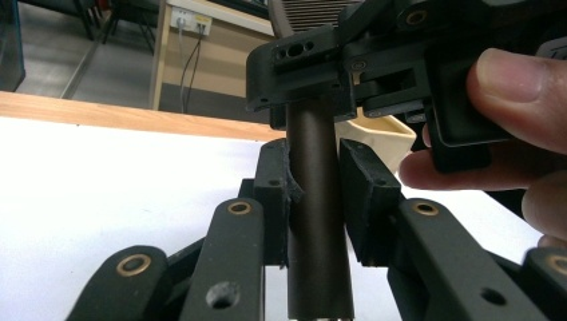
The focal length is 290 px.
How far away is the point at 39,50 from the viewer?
198.3 centimetres

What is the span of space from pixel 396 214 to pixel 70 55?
8.667ft

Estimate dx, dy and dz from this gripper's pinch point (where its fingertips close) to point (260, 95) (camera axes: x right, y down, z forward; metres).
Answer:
(-0.019, -0.030, -0.008)

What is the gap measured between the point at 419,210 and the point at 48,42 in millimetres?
2888

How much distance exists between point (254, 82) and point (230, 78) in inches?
55.71

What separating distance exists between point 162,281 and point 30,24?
3249mm

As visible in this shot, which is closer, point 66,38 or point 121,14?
point 66,38

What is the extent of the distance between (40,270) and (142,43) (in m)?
3.218

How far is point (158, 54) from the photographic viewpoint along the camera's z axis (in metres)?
1.353

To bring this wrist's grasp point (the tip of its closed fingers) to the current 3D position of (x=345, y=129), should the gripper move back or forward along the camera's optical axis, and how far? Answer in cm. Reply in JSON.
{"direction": "forward", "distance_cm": 10.5}

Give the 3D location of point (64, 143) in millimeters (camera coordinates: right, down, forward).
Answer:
(-199, -15, 263)

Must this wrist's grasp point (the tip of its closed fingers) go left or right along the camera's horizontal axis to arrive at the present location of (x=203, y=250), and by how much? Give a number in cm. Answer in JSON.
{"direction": "left", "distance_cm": 2.7}

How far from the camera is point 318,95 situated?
9.7cm

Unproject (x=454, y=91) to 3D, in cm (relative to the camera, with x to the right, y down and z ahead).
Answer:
(4.8, -1.9, 8.0)

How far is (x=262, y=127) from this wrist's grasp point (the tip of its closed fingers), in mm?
381

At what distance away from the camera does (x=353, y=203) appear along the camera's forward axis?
0.083 m

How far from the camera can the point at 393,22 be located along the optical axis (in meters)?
0.079

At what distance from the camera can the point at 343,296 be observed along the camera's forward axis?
76mm

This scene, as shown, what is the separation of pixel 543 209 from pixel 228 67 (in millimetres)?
1446

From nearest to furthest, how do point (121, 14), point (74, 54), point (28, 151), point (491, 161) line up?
1. point (491, 161)
2. point (28, 151)
3. point (74, 54)
4. point (121, 14)

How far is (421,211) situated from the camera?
0.070 meters

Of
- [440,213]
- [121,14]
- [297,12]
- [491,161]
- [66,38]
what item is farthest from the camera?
[121,14]

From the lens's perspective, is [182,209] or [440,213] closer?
[440,213]

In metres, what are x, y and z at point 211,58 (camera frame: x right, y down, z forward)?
(-0.333, -0.483, 1.371)

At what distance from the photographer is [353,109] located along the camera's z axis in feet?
0.399

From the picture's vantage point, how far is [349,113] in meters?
0.122
